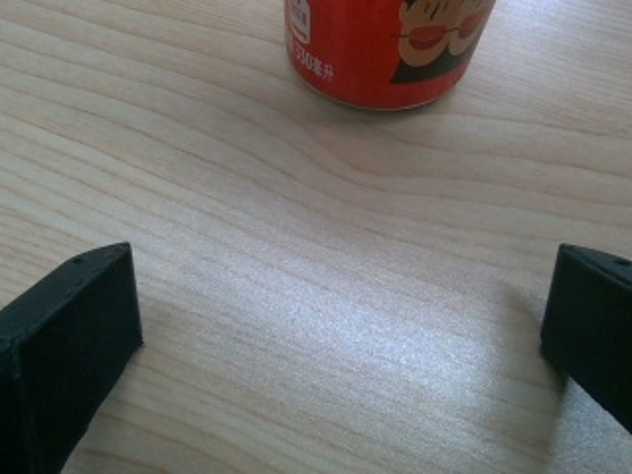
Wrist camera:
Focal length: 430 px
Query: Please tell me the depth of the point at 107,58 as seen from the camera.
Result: Roughly 13.6 centimeters from the viewpoint.
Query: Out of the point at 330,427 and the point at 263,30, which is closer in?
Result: The point at 330,427, by the look of it.
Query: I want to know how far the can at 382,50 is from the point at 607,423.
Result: My estimate is 9.8 centimeters.
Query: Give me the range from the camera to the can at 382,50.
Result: It's about 10.6 centimeters away.
